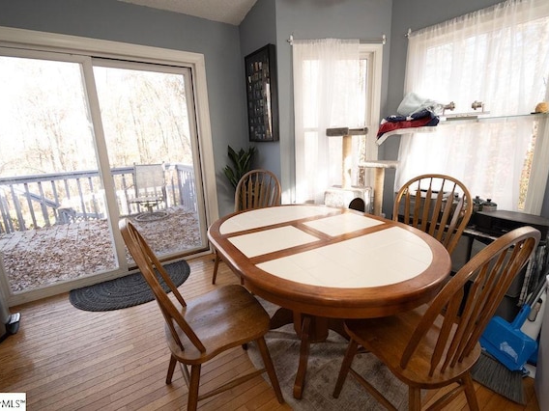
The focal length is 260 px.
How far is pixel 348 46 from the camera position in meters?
2.52

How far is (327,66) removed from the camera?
2.51 metres

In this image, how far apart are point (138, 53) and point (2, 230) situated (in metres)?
1.95

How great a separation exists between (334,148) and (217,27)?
174cm

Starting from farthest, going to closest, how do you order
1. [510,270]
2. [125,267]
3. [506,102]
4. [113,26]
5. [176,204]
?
[176,204]
[125,267]
[113,26]
[506,102]
[510,270]

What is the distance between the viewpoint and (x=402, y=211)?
93.2 inches

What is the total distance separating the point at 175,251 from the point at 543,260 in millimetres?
3196

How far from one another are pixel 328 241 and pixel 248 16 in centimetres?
255

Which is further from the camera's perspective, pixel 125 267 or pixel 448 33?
pixel 125 267

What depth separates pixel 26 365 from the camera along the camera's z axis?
164 centimetres

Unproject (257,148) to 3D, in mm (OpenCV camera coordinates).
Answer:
(-191, -653, 3004)

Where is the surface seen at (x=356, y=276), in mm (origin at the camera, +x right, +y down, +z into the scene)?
(313, 272, 1005)

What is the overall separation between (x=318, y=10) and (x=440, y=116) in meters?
1.48

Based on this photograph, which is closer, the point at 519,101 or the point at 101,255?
the point at 519,101

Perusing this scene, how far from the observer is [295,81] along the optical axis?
2520mm

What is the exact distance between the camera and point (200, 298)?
146 centimetres

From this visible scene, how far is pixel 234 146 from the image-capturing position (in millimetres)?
3091

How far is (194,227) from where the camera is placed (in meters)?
3.50

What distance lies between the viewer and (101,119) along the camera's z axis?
242cm

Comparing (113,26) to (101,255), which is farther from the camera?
(101,255)

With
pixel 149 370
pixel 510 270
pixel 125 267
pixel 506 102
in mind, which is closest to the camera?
pixel 510 270

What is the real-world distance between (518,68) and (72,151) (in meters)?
3.66

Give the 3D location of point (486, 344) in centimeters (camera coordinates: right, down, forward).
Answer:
(127, 84, 156)
